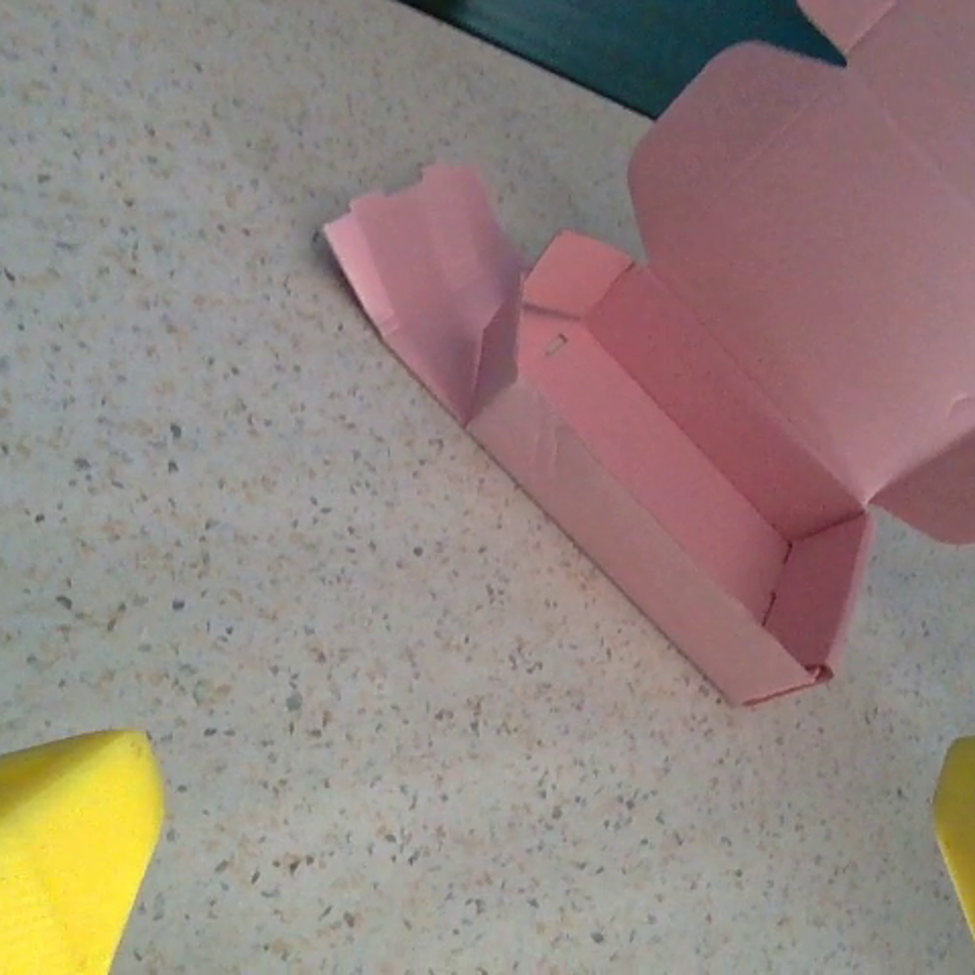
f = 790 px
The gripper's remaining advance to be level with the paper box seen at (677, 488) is 23.7 centimetres.
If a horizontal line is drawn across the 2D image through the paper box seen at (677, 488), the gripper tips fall below it.
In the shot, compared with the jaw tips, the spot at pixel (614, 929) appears lower.
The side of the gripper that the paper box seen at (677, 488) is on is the right.
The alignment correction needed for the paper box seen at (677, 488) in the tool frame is 5.6 centimetres right and 8.3 centimetres down.
